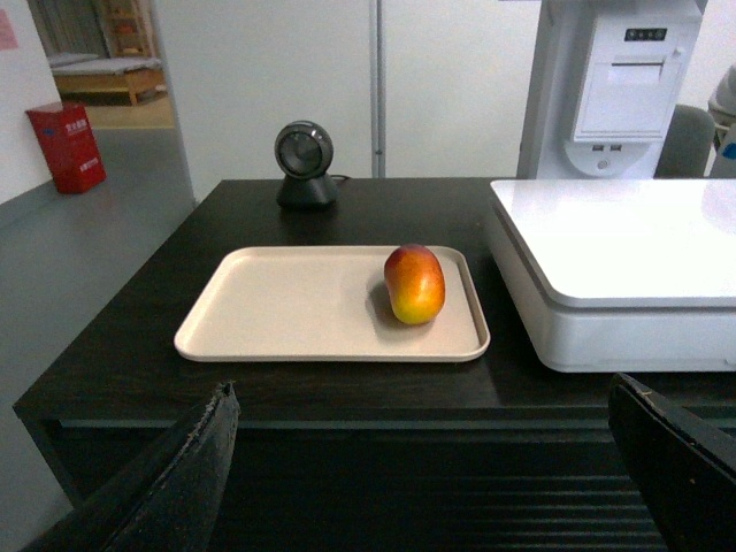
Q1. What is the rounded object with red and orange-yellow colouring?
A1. A mango

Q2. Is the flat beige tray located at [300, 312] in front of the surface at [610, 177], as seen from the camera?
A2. yes

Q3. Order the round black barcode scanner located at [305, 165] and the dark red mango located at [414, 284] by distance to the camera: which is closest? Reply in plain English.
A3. Out of the round black barcode scanner located at [305, 165] and the dark red mango located at [414, 284], closest to the camera is the dark red mango.

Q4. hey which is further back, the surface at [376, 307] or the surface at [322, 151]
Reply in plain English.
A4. Comparing how far the surface at [376, 307] and the surface at [322, 151] are from the camera, the farther is the surface at [322, 151].

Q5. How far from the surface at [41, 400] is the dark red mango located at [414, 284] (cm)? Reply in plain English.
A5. Between the dark red mango located at [414, 284] and the surface at [41, 400], the distance is 34.3 centimeters.

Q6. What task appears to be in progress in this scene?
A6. Handling fruit at a checkout-like station

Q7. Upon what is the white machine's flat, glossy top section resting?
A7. It is resting on the dark table.

